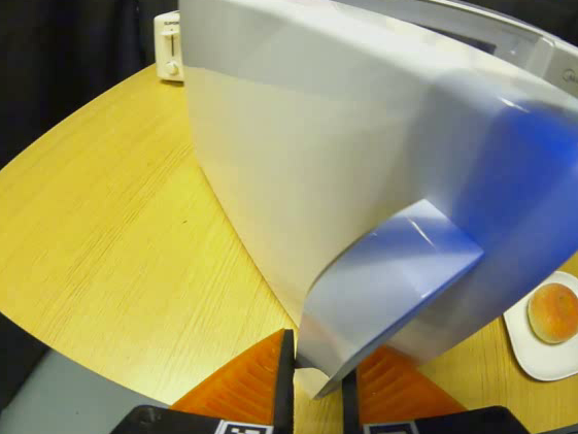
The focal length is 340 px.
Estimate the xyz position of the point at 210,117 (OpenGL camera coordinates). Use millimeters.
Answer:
(-60, 84, -232)

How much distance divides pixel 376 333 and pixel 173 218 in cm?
29.9

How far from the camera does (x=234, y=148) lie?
20.9 centimetres

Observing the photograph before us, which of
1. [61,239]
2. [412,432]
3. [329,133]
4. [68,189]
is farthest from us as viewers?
[68,189]

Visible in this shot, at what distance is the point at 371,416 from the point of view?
0.261 feet

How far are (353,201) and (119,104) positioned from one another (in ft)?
1.895

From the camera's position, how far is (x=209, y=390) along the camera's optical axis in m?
0.095

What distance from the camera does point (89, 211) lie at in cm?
33.3

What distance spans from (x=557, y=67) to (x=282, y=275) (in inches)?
11.74

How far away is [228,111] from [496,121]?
16.7 centimetres

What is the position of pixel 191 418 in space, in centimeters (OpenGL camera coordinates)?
(-2.9, -6.4, -7.3)

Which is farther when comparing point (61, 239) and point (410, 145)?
point (61, 239)

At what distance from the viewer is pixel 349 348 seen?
0.079 meters

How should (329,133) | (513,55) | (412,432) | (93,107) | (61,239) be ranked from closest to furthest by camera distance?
(412,432) → (329,133) → (513,55) → (61,239) → (93,107)

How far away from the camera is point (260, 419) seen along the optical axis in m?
0.080

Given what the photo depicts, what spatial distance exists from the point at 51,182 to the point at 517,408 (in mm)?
593

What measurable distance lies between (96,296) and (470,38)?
426 mm

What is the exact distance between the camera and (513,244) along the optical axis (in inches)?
2.47

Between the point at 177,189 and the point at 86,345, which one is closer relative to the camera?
the point at 86,345

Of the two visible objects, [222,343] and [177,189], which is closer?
[222,343]

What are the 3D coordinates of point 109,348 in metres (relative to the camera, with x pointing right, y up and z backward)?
(-0.152, -0.126, -0.225)

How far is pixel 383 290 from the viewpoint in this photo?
0.072 metres

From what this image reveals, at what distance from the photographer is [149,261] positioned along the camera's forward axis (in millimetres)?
292
